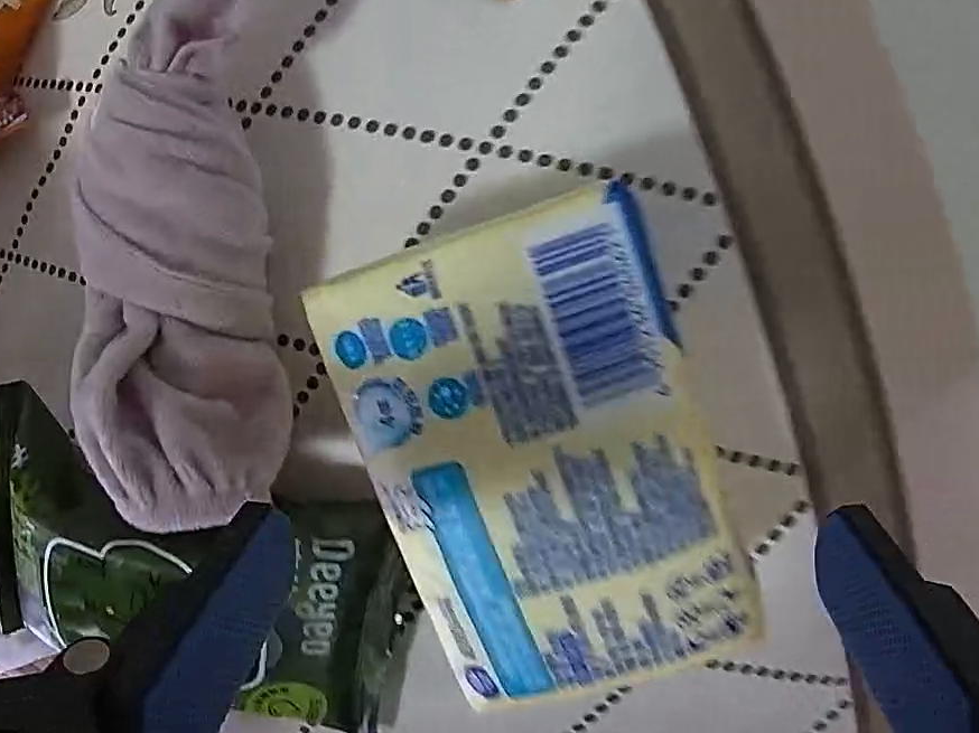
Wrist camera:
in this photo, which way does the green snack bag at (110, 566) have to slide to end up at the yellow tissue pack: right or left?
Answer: Right.
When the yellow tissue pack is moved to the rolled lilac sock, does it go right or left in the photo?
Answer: Left.
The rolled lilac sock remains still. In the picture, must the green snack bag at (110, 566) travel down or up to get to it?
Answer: Up.
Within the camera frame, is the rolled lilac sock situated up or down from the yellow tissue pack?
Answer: Up.
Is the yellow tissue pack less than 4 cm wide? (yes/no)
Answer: No.
